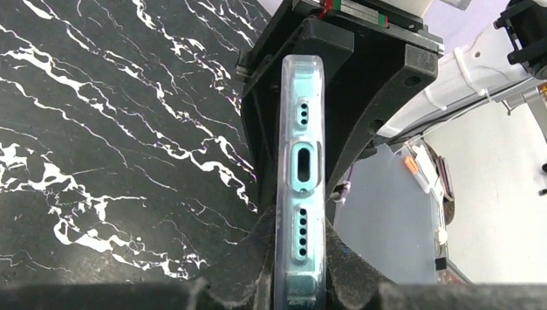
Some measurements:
- In terms of distance to the camera, which is greater: the spot at pixel 353,266 or the spot at pixel 534,70?
- Depth comparison of the spot at pixel 353,266 and the spot at pixel 534,70: the farther is the spot at pixel 534,70.
- In terms of distance to the camera, which is greater: the spot at pixel 41,144 or the spot at pixel 529,231?
- Depth comparison of the spot at pixel 41,144 and the spot at pixel 529,231: the farther is the spot at pixel 529,231.
- In terms of distance to the camera, which is greater: the spot at pixel 134,13 or the spot at pixel 46,42?
- Depth comparison of the spot at pixel 134,13 and the spot at pixel 46,42: the farther is the spot at pixel 134,13.
